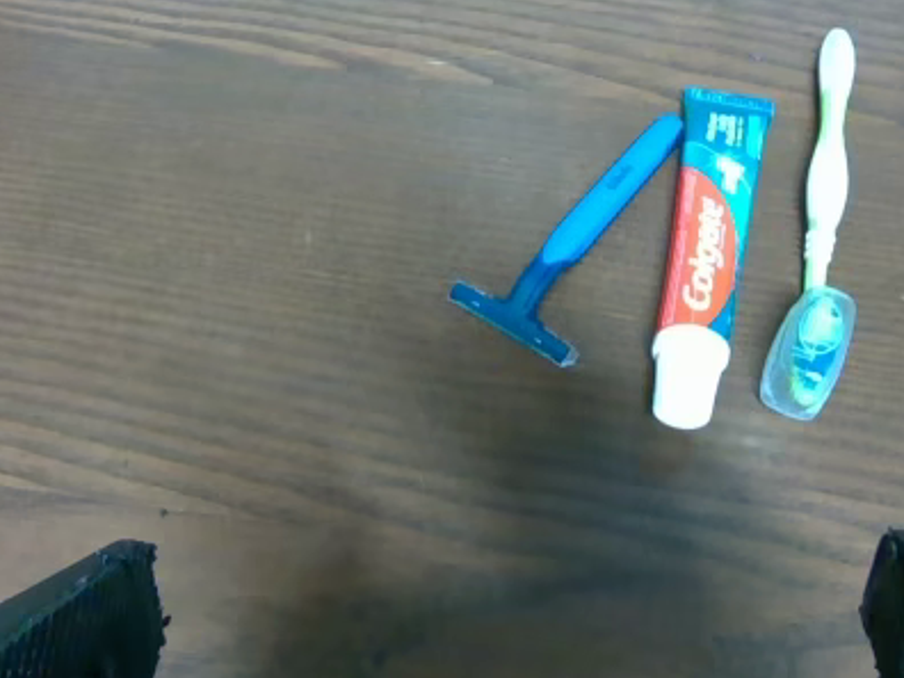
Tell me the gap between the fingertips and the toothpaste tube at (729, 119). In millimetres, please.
221
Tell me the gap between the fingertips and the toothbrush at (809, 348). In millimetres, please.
146
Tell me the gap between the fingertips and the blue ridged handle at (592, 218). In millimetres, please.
160
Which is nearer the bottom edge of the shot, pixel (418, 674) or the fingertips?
pixel (418, 674)
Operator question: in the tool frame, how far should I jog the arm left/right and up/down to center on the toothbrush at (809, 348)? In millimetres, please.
right: 88 and down: 28
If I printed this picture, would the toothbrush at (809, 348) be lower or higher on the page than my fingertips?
higher
